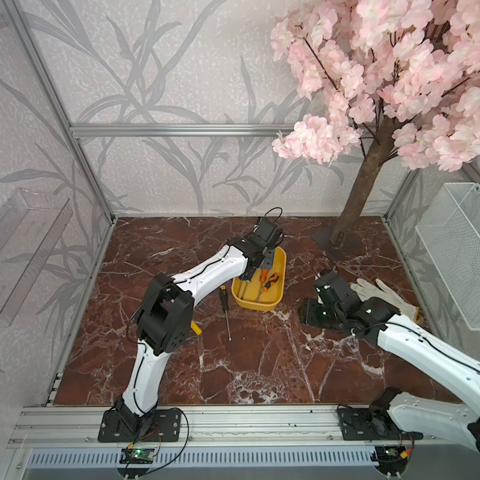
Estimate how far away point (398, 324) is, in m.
0.53
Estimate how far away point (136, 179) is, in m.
1.13
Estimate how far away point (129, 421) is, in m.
0.64
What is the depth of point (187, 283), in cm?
55.1
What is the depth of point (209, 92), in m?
0.89
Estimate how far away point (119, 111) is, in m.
0.93
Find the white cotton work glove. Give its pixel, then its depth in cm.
(364, 290), 99.8 cm
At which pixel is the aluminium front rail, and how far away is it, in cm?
(200, 425), 76.2 cm
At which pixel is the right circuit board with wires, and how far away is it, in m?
(393, 459), 0.726 m
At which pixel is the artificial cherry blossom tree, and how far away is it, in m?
(451, 85), 0.565 m
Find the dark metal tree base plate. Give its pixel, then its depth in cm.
(355, 247), 112.6 cm
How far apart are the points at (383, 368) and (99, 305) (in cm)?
89.4
